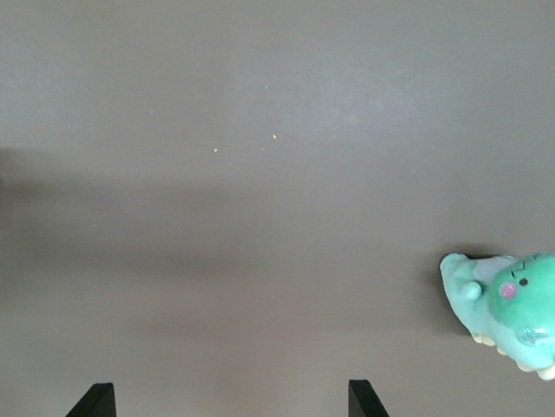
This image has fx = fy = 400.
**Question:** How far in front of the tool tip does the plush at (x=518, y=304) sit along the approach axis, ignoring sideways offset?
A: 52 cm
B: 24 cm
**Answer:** B

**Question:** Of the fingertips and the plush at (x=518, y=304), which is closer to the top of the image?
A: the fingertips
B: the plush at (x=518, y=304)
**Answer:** B

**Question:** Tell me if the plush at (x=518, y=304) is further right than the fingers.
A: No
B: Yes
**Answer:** B

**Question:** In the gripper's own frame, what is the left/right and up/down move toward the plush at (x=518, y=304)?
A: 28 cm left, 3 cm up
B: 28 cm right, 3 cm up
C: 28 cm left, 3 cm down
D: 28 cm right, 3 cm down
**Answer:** D

